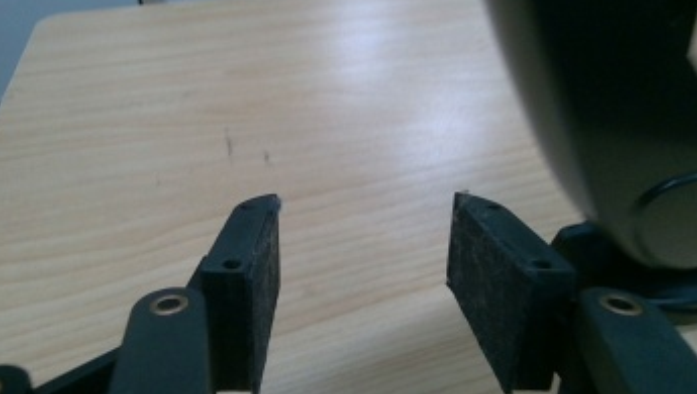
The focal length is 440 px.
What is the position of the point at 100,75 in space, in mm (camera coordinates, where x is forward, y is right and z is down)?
(333, -196, -95)

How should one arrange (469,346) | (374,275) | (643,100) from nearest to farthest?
(643,100) < (469,346) < (374,275)

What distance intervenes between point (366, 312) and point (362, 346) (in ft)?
0.053

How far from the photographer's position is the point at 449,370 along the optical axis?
169 millimetres

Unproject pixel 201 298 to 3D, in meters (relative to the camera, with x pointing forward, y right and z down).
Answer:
(0.069, -0.024, 0.016)

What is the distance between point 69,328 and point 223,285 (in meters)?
0.144

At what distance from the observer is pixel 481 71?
1.177ft

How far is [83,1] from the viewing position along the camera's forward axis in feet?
3.888

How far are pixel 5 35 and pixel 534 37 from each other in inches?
59.80

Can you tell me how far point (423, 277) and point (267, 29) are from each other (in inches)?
11.97

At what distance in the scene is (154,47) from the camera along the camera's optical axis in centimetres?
37.4

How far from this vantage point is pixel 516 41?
0.112 meters

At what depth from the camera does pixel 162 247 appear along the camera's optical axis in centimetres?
20.8

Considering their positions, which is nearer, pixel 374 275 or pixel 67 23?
pixel 374 275

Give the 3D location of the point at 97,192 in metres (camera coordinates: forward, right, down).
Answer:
(0.235, -0.140, -0.002)

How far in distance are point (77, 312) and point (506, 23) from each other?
0.193 metres

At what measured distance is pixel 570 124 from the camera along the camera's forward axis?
0.118 metres

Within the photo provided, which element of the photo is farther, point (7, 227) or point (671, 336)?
point (7, 227)

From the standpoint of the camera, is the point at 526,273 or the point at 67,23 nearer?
the point at 526,273

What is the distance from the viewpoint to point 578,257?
0.195m

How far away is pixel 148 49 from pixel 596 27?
1.198ft

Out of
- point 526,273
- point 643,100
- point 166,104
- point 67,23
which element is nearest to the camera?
point 526,273

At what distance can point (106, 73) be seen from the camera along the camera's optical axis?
33.7 cm
